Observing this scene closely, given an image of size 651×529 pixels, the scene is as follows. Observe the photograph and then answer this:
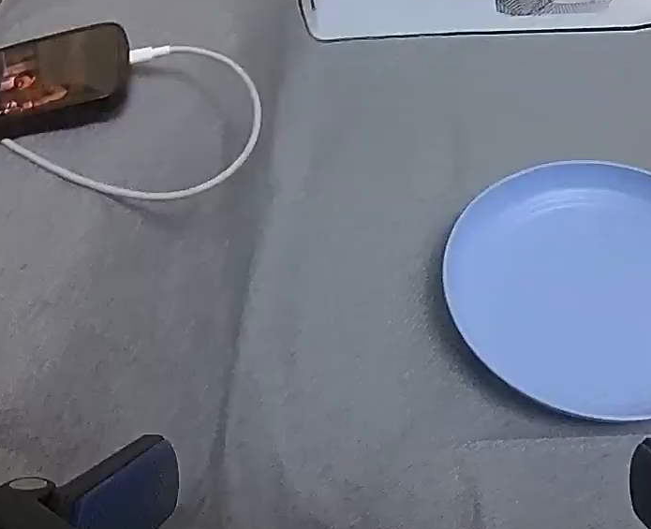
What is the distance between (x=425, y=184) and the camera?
0.50 m

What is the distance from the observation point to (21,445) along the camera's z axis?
26.1 centimetres

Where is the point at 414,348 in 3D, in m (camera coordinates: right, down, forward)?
(0.052, 0.050, 0.409)

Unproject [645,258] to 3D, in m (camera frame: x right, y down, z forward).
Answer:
(0.205, -0.004, 0.415)

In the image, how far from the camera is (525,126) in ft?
1.70

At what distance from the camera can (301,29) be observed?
1.974ft

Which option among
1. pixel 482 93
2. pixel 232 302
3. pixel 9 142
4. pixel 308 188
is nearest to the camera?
pixel 9 142

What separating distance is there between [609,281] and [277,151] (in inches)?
10.14

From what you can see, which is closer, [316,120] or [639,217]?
[639,217]

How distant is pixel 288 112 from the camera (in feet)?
1.80

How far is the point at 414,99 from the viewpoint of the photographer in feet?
1.84

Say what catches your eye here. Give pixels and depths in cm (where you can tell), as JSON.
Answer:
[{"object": "white charging cable", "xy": [258, 113]}, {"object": "round blue plate", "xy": [603, 292], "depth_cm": 40.7}]

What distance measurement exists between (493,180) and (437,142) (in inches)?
2.30

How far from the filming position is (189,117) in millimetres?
380

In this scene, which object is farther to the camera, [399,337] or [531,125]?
[531,125]

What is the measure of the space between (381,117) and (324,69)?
87 mm

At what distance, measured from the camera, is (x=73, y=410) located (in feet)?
0.93

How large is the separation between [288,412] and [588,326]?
0.18 meters
